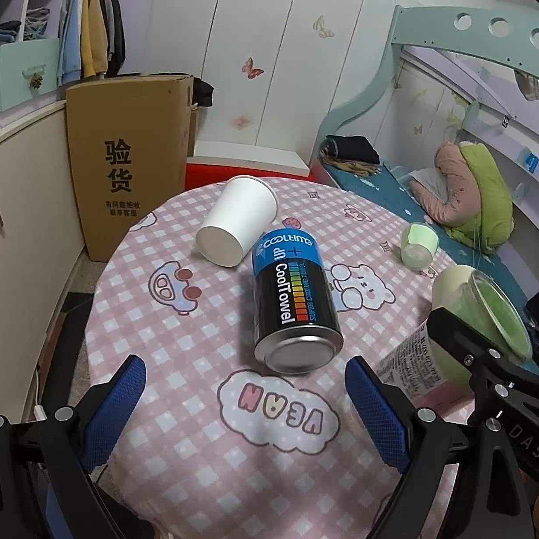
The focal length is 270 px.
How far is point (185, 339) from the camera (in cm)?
21.7
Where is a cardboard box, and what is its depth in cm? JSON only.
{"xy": [126, 126], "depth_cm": 75.3}
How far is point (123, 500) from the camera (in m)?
0.120
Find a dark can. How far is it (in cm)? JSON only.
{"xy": [297, 329], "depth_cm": 16.8}
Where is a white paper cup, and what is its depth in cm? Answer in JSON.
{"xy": [245, 207], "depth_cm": 26.8}
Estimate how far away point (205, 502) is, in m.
0.131
